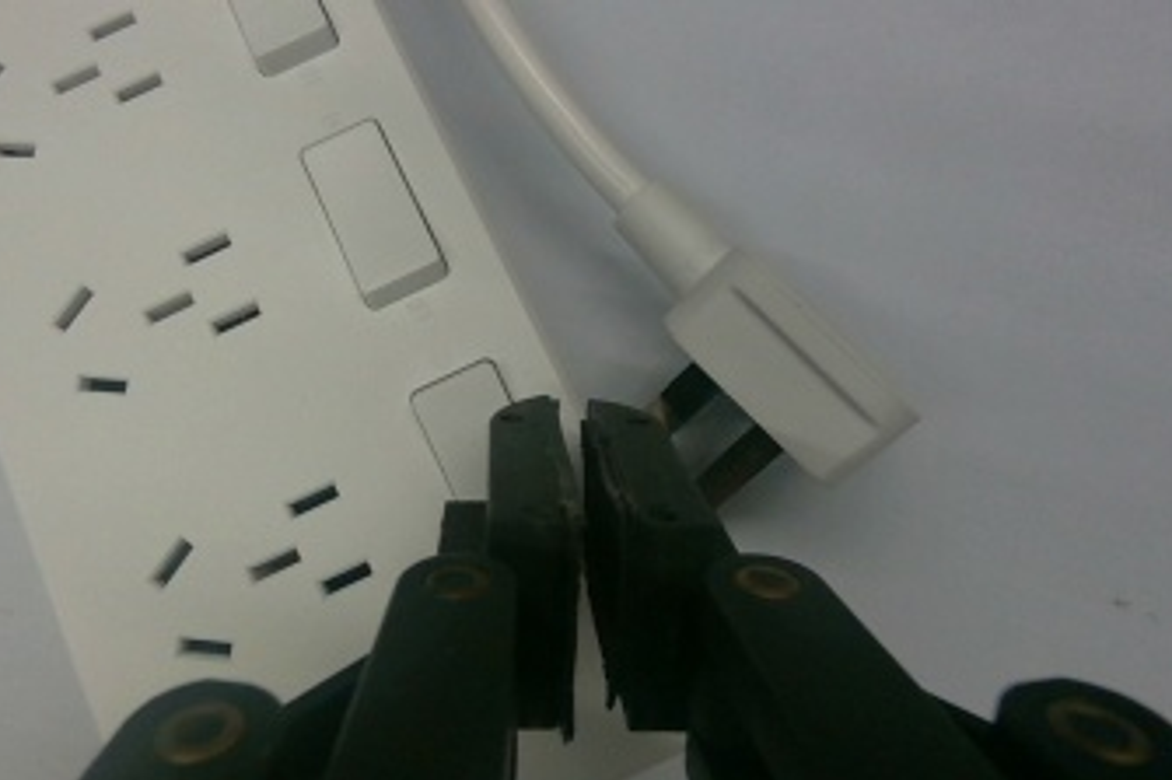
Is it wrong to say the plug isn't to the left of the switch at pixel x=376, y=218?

No

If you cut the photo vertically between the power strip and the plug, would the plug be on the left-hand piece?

No

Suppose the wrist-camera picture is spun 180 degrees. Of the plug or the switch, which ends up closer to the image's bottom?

The switch

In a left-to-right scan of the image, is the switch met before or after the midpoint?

Before

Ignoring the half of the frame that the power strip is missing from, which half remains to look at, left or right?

Left

